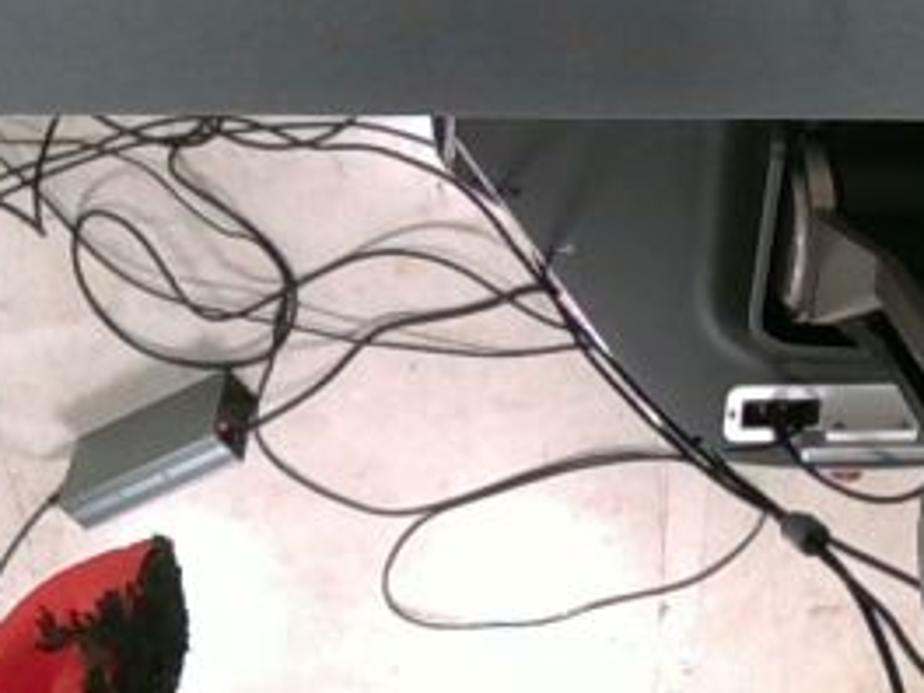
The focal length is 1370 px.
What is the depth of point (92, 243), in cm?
133.2
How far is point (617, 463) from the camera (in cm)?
152.4
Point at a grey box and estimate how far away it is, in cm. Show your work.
Location: (155, 456)
Edges: (56, 494), (256, 401)
Size in the image = √((256 − 56)² + (494 − 401)²) = 221 px
Actual size ≈ 23.1 cm
Depth = focal length × actual size ÷ size in the image = 1370 × 23.1 ÷ 221 = 143.2 cm
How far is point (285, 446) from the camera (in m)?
1.501
